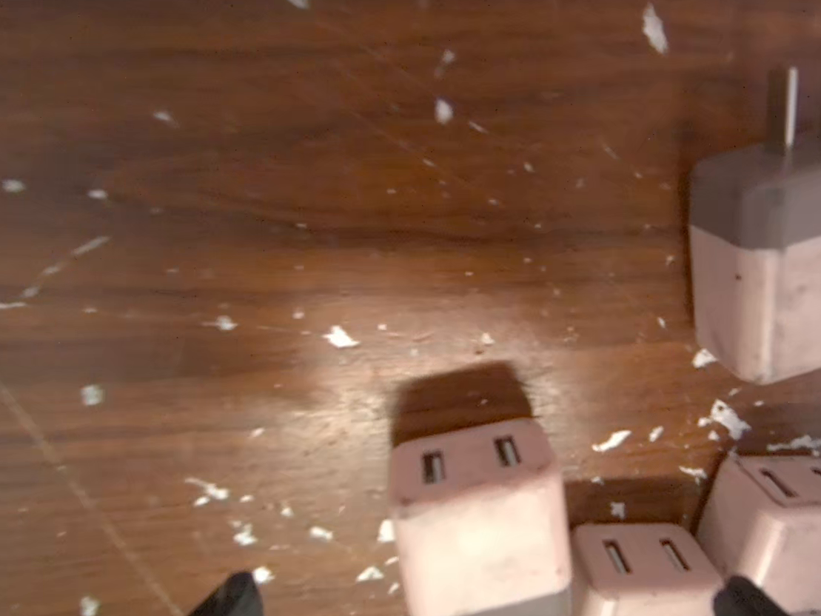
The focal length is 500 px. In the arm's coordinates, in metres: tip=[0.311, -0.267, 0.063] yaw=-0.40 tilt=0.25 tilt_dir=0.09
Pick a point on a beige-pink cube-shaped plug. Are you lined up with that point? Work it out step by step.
Beige-pink cube-shaped plug: pixel (474, 485)
Spot straight below the gripper: (462, 489)
Gap right in the image ≈ 0.003 m
Gap up in the image ≈ 0.000 m
Image right, in the arm's axes = (cos(yaw), sin(yaw)) = (cos(-0.40), sin(-0.40)) = (0.921, -0.389)
Image up, in the arm's axes = (-sin(yaw), cos(yaw)) = (0.389, 0.921)
Move = gap right × image right + gap up × image up = 0.003 × (0.921, -0.389) + 0.000 × (0.389, 0.921) = (0.003, -0.001) m
Goal = tip + move = (0.311, -0.267) + (0.003, -0.001) = (0.314, -0.268) m
Length of the move = √(0.003² + (-0.001)²) = 0.003 m
Lined up (within 0.02 m)? 0.003 < 0.02, so yes
